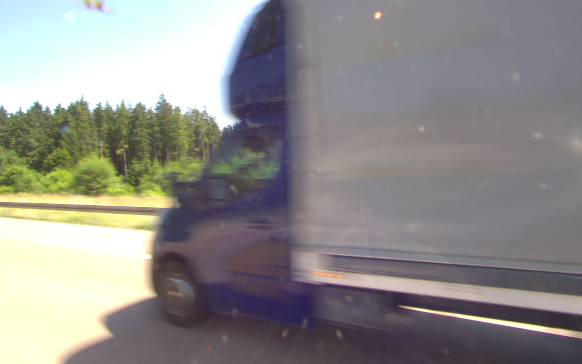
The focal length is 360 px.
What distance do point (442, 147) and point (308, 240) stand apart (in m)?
1.25

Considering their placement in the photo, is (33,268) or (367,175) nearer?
(367,175)

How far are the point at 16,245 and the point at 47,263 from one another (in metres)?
3.16

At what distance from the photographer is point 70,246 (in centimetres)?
898

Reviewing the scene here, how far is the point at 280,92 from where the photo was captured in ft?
10.5

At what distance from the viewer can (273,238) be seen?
315 centimetres

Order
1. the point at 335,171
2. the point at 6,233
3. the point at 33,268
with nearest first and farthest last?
the point at 335,171, the point at 33,268, the point at 6,233

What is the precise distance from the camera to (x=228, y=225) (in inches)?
139

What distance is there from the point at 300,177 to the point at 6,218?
63.3 ft

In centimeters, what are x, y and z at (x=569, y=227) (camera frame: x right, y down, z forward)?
(149, 24, 193)

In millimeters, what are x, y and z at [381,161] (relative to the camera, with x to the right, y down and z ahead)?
(673, -146, 2666)

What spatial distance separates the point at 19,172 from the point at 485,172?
8105 centimetres

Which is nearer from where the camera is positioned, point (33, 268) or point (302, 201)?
point (302, 201)

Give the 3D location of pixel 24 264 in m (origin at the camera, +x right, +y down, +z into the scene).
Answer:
(-5.12, 1.53, 6.85)

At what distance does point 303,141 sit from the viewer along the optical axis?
305 centimetres

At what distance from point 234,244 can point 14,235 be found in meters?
11.1

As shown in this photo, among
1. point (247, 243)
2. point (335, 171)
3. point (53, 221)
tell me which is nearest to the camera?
point (247, 243)

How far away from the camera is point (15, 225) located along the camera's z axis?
14.0 meters

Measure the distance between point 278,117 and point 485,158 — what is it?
5.46 feet

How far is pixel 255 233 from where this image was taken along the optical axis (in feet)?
10.6

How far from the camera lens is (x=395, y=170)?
262 centimetres

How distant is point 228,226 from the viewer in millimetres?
3401

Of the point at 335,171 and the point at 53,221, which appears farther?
the point at 53,221
